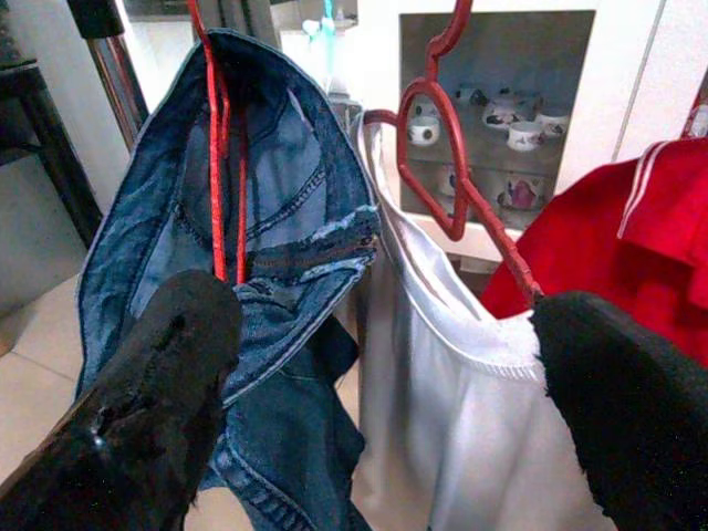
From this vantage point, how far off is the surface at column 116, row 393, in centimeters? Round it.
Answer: ~6 cm.
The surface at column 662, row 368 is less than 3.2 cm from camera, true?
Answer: No.
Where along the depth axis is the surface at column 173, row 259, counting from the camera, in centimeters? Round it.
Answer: ~29 cm.
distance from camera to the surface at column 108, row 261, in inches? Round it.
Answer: ~11 in.
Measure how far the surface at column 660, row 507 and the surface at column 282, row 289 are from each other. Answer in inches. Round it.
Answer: ~7 in.
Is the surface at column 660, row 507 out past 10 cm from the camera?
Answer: No.
